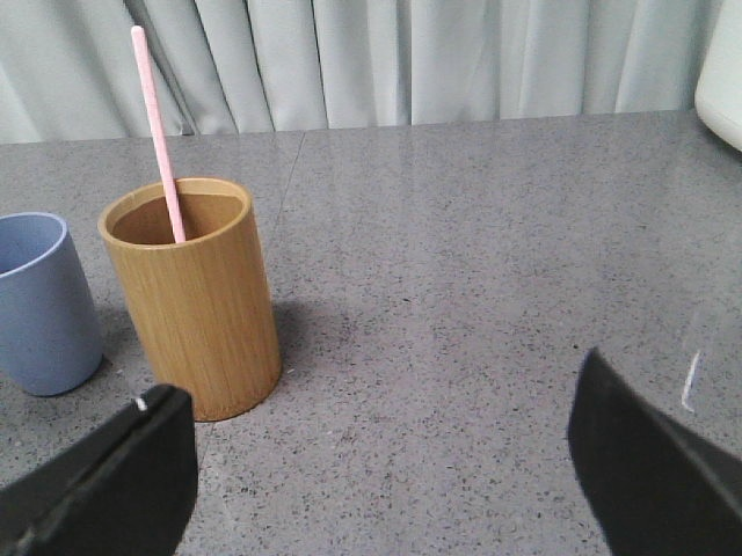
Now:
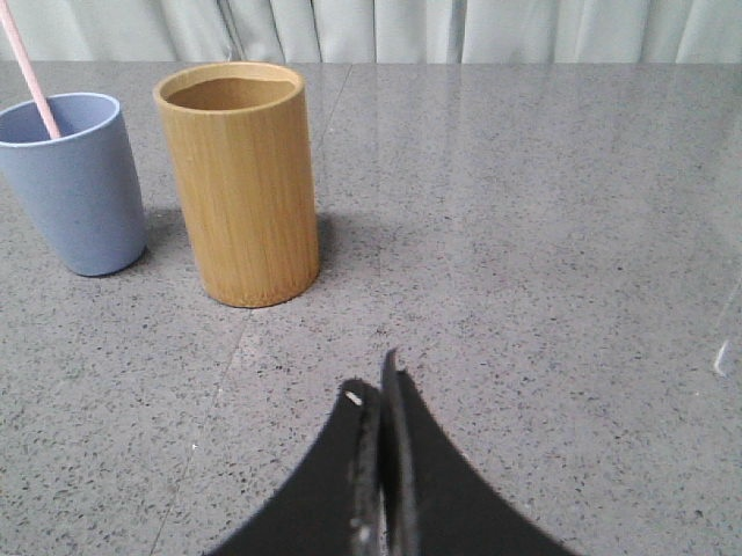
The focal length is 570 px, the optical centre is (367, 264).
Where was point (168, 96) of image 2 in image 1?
[114, 224]
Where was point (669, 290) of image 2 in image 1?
[624, 367]
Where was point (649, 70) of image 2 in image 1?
[591, 122]
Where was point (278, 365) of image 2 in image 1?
[244, 487]
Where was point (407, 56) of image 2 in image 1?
[358, 120]
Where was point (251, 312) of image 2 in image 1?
[213, 425]
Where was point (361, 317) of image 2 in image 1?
[325, 423]
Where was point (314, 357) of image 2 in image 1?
[280, 474]
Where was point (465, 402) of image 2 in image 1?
[434, 514]
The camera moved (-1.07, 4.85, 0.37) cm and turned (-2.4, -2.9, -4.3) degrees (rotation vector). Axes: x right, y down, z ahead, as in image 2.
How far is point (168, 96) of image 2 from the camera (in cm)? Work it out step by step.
In image 1: (114, 224)
Lens distortion: small
With the camera's turn undone = (114, 224) rotated by (2.4, 2.9, 4.3) degrees = (151, 183)
Parallax in y = 183 - 96 = 87 px
Pixels from centre = 183 - 264 = -81 px
Depth = (focal length × move down - pixels from centre × move ahead) / parallax = (570 × 4.85 - (-81) × 0.37) / 87 = (2764.5 - (-29.97)) / 87 = 2794.47 / 87 = 32.1 cm
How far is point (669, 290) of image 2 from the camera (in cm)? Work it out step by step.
In image 1: (624, 367)
Lens distortion: small
With the camera's turn undone = (624, 367) rotated by (2.4, 2.9, 4.3) degrees = (650, 365)
Parallax in y = 365 - 290 = 75 px
Pixels from centre = 365 - 264 = 101 px
Depth = (focal length × move down - pixels from centre × move ahead) / parallax = (570 × 4.85 - 101 × 0.37) / 75 = (2764.5 - 37.37) / 75 = 2727.13 / 75 = 36.4 cm
